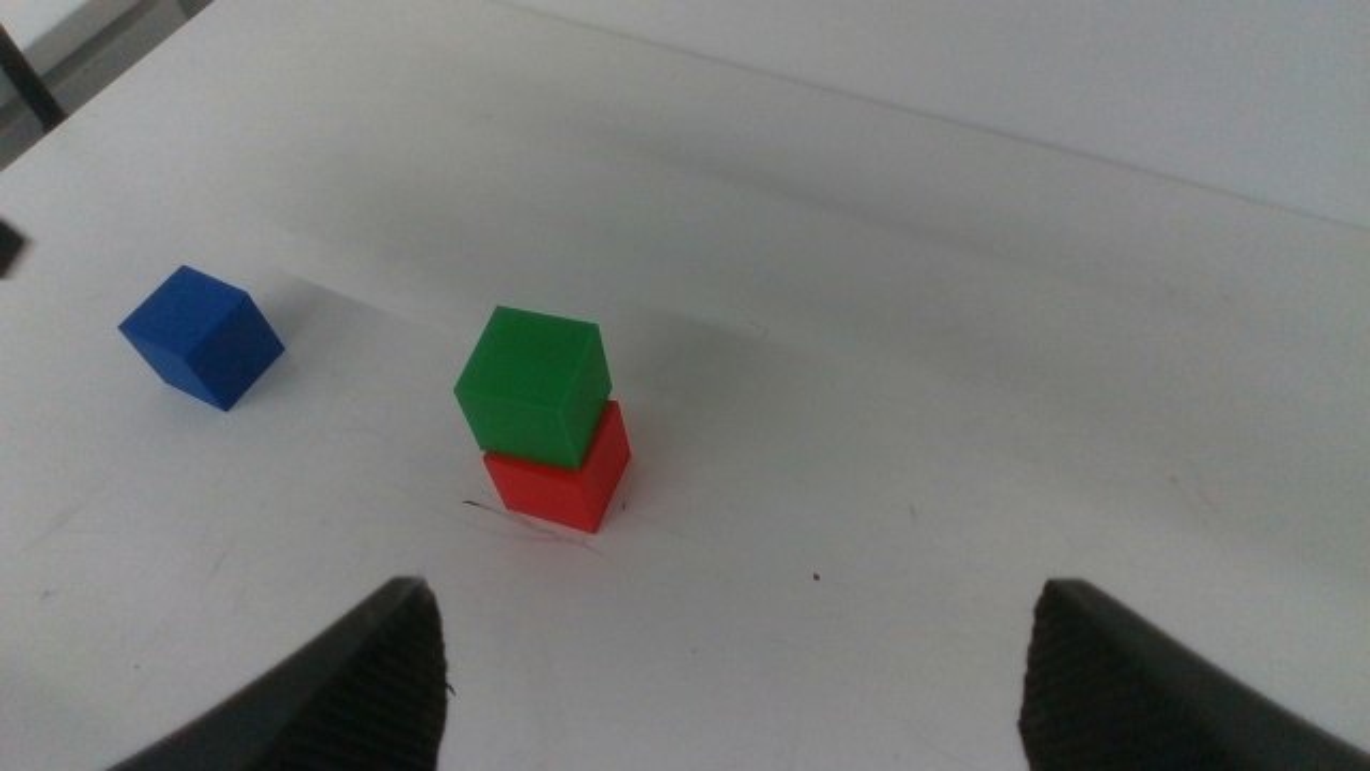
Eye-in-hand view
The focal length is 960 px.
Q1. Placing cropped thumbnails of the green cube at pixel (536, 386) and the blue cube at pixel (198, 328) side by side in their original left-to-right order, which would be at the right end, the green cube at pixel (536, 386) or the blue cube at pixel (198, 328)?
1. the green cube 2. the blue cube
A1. 1

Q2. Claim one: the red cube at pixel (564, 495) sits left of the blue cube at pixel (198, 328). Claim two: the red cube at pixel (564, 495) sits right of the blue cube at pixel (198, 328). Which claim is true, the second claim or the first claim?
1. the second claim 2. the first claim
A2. 1

